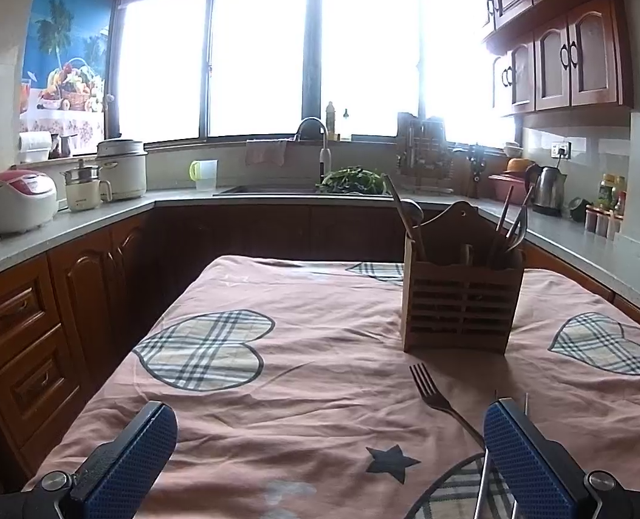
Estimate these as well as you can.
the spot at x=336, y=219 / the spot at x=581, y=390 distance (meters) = 1.28
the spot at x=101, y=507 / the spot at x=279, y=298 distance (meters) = 0.55
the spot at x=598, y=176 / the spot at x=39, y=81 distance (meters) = 2.75
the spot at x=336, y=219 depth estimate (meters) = 1.56
